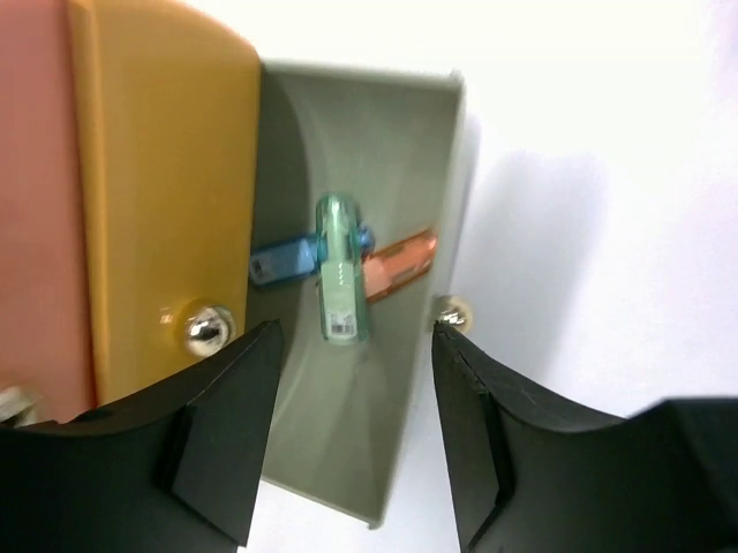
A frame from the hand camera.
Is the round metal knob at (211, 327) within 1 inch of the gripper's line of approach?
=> nope
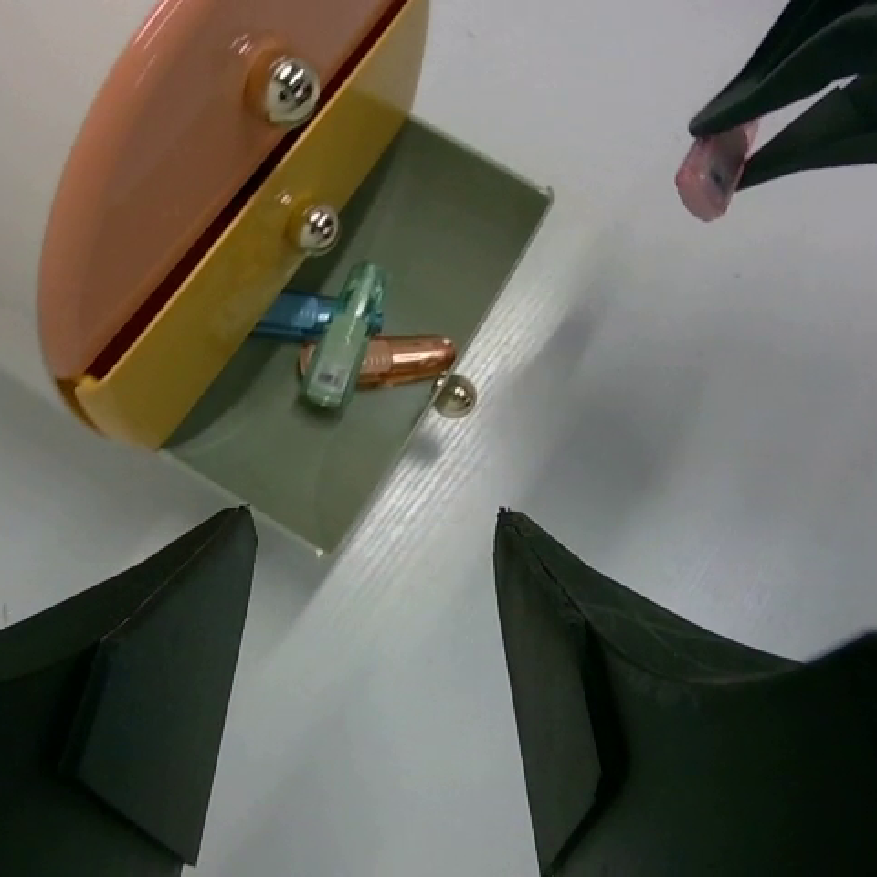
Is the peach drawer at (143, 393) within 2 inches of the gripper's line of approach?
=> nope
